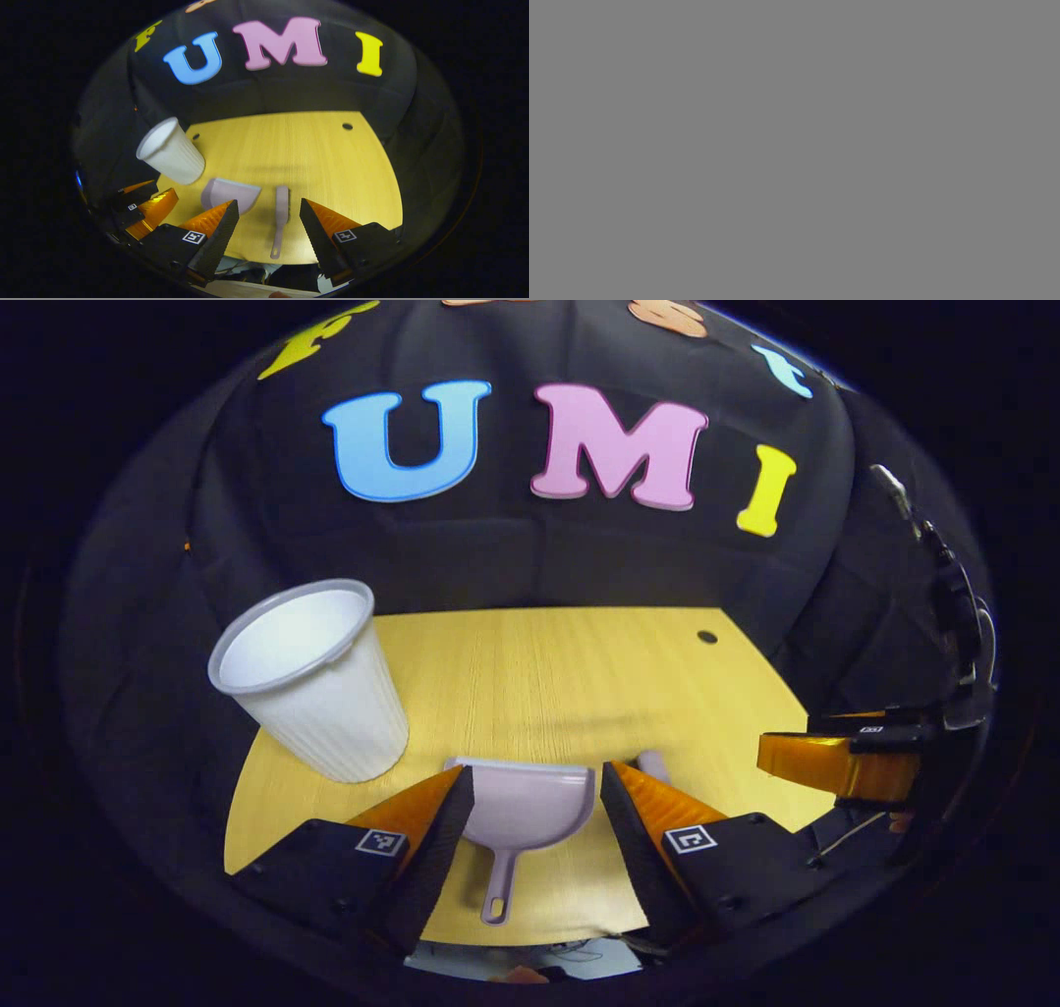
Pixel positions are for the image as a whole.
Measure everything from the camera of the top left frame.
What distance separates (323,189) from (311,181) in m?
0.042

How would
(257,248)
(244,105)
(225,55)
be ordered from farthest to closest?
(244,105)
(225,55)
(257,248)

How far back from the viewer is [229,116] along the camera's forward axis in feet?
1.929

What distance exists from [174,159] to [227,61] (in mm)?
400

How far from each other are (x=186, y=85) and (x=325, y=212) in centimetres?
62.9

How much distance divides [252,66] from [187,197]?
0.549 metres

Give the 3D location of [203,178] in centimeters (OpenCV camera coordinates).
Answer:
(-20.8, 10.0, 40.3)

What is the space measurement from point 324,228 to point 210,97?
0.598m

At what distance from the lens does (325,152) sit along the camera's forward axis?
1.259ft

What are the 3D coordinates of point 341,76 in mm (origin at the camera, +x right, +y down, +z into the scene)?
(284, -323, 360)

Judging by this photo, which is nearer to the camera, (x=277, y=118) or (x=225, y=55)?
(x=225, y=55)

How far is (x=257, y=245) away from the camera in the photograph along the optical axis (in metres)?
0.235

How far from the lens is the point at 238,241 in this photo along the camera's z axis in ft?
0.810

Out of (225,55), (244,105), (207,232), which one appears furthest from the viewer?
(244,105)

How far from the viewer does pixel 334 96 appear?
0.450m

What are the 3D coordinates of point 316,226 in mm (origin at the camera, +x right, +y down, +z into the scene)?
(44, 75, 93)

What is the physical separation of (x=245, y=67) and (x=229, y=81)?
0.291ft

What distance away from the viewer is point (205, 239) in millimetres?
64

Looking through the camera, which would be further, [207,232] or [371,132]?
[371,132]

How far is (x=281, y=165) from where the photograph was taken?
381 mm

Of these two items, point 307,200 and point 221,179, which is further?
point 221,179

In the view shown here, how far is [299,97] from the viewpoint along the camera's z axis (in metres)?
0.478

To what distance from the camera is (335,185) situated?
305 mm
